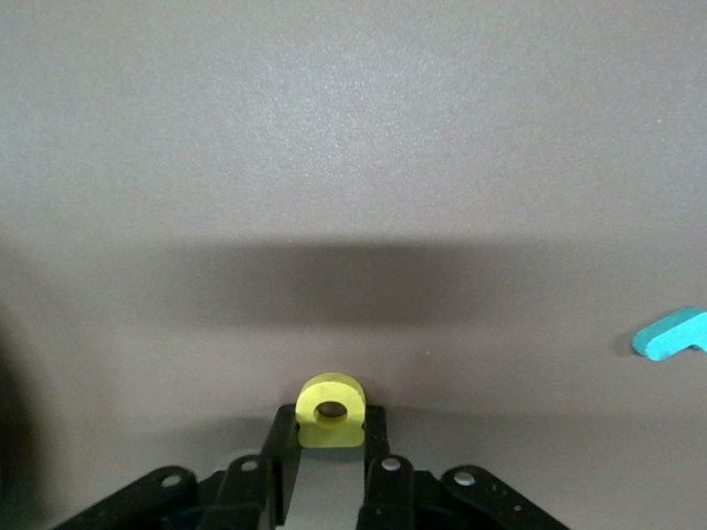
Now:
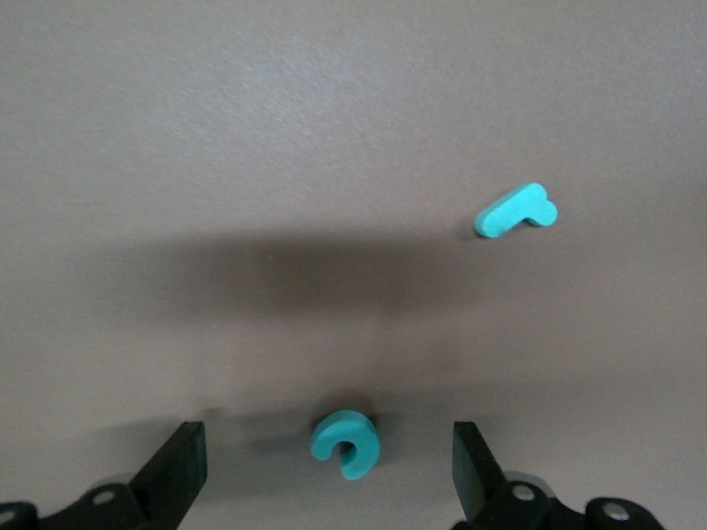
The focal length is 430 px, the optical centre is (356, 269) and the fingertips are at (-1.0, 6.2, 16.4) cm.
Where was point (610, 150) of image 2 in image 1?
out of view
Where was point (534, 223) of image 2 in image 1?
[699, 349]
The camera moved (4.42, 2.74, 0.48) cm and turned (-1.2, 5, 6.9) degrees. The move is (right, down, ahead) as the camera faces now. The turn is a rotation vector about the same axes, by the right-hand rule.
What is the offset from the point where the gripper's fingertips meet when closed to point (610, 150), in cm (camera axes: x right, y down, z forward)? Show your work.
In image 1: out of view, so can't triangulate
Depth by eye ≈ 15.4 cm
Right of the camera = (x − centre x) × depth ÷ focal length = (610 − 356) × 15.4 ÷ 430 = 9.1 cm
Down from the camera = (y − centre y) × depth ÷ focal length = (150 − 269) × 15.4 ÷ 430 = -4.3 cm
From the fingertips = (right, down, depth) − fingertips = (9.1, -4.3, 15.4) − (-1.0, 6.2, 16.4) = (10.1, -10.5, -1.0) cm
Would closing now pinch that exact spot? no
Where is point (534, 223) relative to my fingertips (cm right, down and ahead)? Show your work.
In image 1: (699, 349)
Lens distortion: small
With the camera's turn undone = (699, 349) rotated by (1.2, -5, -6.9) degrees = (647, 298)
Parallax in x = 647 − 534 = 113 px
Pixels from centre = 647 − 356 = 291 px
Depth = (focal length × move right − pixels from centre × move ahead) ÷ parallax = (430 × 4.42 − 291 × 0.48) ÷ 113 = (1900.6 − 139.68) ÷ 113 = 1760.92 ÷ 113 = 15.6 cm
Right of the camera = (x − centre x) × depth ÷ focal length = (534 − 356) × 15.6 ÷ 430 = 6.5 cm
Down from the camera = (y − centre y) × depth ÷ focal length = (223 − 269) × 15.6 ÷ 430 = -1.7 cm
From the fingertips = (right, down, depth) − fingertips = (6.5, -1.7, 15.6) − (-1.0, 6.2, 16.4) = (7.5, -7.9, -0.8) cm
Would closing now pinch that exact spot? no
